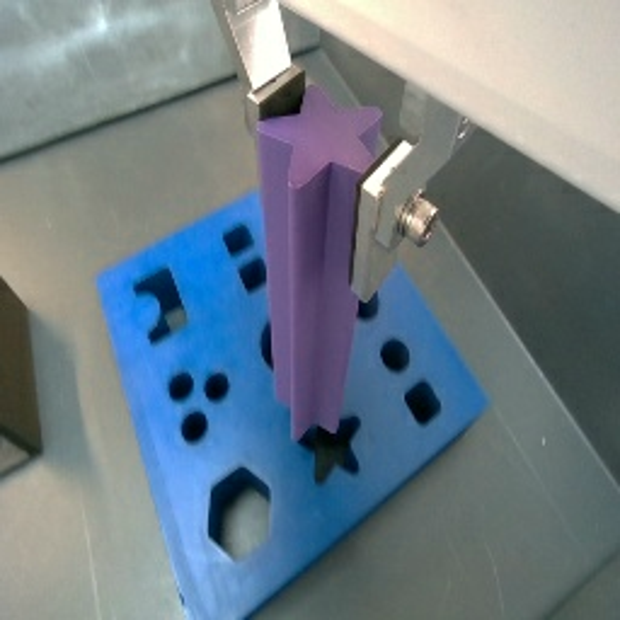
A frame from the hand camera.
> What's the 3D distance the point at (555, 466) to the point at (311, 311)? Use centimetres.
approximately 26.1 centimetres
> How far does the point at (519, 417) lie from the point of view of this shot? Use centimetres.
approximately 31.7 centimetres
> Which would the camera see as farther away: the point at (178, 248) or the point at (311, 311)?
the point at (178, 248)
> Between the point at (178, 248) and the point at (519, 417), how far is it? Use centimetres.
approximately 30.9 centimetres
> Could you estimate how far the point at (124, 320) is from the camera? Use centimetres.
approximately 29.2 centimetres
